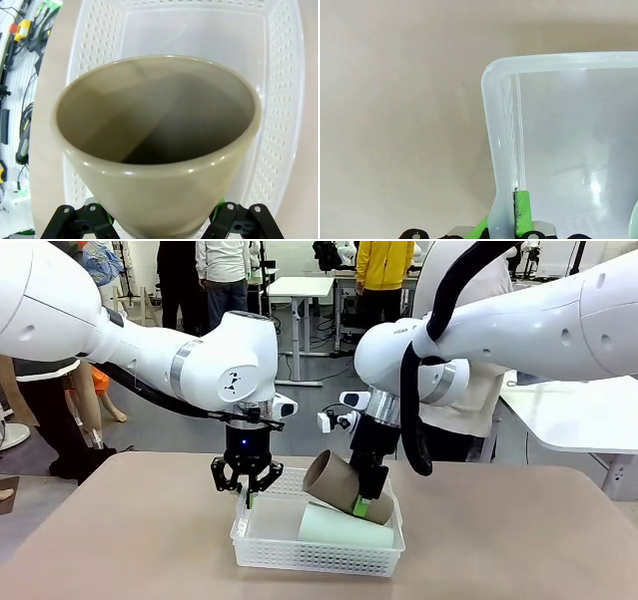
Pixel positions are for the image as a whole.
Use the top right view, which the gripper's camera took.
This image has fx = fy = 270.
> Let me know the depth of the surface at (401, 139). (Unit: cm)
22.8
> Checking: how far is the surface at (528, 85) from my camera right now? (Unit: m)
0.189
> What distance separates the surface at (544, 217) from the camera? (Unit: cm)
23.0
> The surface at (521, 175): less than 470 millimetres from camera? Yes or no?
yes
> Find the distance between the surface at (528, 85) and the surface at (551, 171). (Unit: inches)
3.0
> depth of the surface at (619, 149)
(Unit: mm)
194
